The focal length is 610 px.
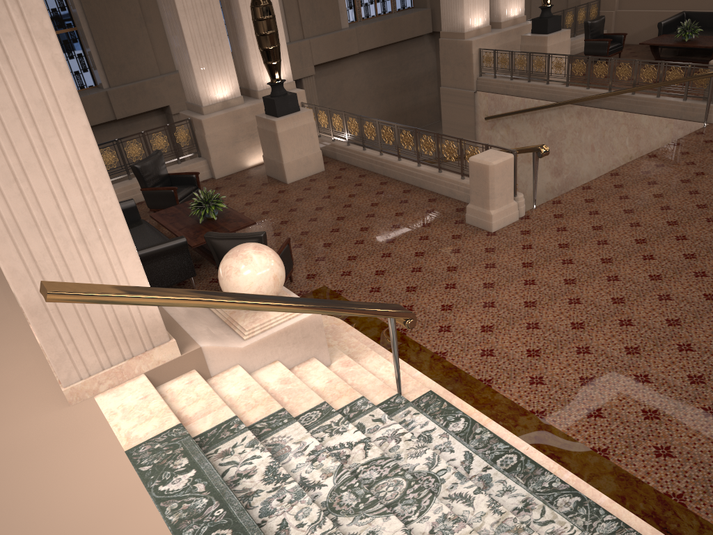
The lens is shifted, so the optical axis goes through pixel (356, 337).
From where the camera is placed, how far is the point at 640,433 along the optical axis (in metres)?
4.27

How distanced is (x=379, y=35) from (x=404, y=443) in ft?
57.8

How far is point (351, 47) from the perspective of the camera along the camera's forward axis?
18.0 metres

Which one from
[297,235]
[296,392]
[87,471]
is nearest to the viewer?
[87,471]

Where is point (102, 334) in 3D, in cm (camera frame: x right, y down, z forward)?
(-156, -2, 376)

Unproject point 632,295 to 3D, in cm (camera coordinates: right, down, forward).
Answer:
(256, -39, 569)

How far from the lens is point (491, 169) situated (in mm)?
6820

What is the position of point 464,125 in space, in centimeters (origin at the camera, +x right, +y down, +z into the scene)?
(235, -460, 1330)

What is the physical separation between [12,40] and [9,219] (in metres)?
0.87

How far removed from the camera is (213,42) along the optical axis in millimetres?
9656

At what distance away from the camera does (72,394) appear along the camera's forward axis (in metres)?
3.78

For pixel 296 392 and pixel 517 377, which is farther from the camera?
pixel 517 377

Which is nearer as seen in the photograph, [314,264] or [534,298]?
[534,298]

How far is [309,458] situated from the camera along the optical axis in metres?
3.52

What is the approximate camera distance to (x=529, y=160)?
40.4ft

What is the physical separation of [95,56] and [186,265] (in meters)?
10.8

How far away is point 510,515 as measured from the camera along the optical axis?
10.9ft

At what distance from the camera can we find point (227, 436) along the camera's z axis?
358cm

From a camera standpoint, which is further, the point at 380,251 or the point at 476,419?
the point at 380,251

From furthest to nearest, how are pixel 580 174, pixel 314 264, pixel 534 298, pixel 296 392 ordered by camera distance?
1. pixel 580 174
2. pixel 314 264
3. pixel 534 298
4. pixel 296 392

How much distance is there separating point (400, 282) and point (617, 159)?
6.37 meters

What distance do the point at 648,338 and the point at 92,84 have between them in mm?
15151

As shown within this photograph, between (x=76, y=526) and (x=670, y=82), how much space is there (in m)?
9.88
